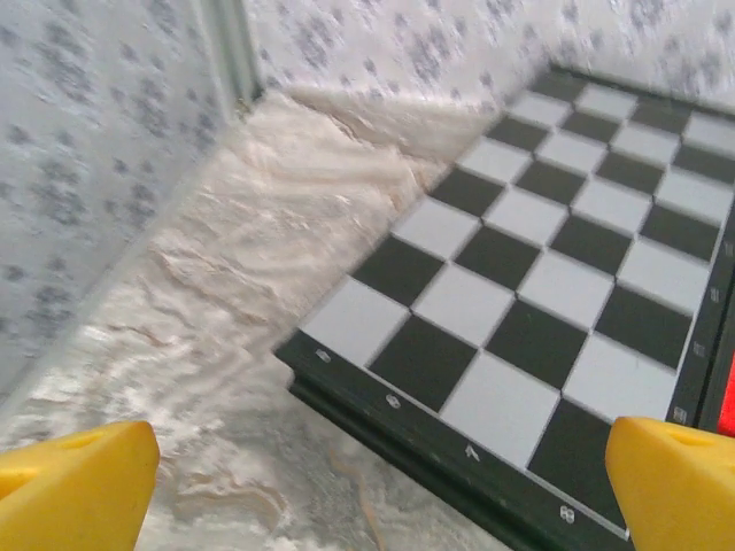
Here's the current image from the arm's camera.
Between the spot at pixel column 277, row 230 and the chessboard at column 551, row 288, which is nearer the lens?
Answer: chessboard at column 551, row 288
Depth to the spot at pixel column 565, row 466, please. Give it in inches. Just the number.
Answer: 7.1
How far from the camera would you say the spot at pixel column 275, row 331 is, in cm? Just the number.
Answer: 27.1
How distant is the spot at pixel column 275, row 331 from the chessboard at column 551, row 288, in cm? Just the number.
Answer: 15.9
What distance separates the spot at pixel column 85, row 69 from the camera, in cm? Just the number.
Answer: 31.1
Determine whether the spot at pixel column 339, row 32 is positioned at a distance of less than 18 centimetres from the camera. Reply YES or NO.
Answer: NO
